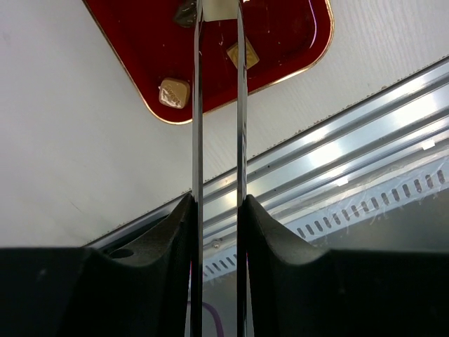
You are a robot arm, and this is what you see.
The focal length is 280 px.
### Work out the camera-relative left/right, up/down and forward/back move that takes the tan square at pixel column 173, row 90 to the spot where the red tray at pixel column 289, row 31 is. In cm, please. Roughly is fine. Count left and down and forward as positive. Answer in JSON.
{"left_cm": -10, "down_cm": -4, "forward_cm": -2}

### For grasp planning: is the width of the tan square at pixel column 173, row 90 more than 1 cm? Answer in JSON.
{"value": true}

